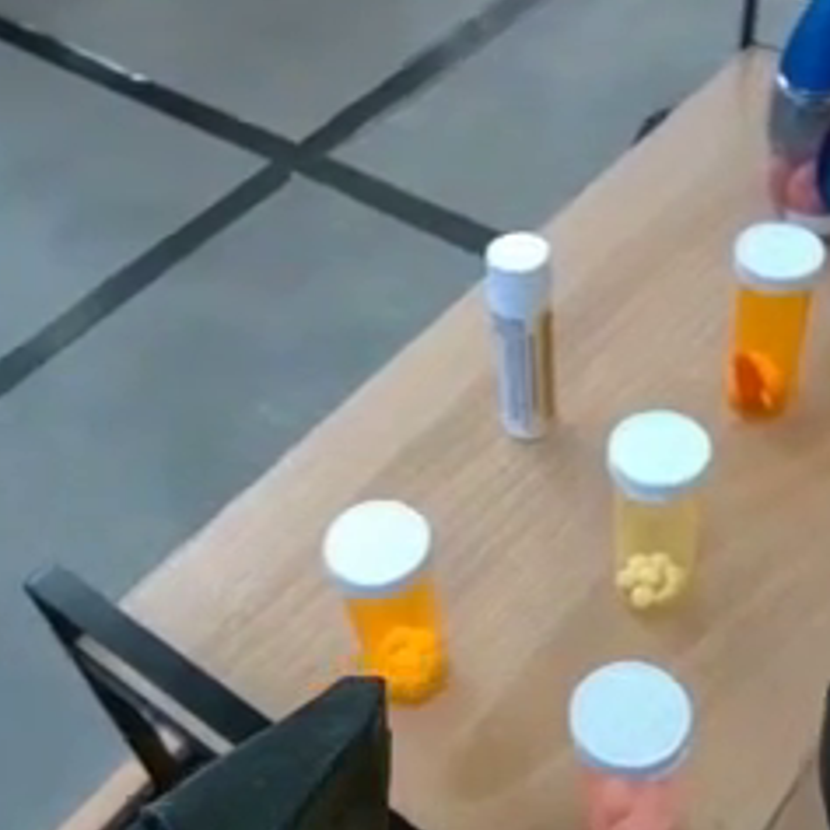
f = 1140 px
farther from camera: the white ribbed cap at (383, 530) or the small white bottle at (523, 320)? The small white bottle is the farther one.
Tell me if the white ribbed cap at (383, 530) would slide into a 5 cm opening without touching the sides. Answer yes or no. Yes
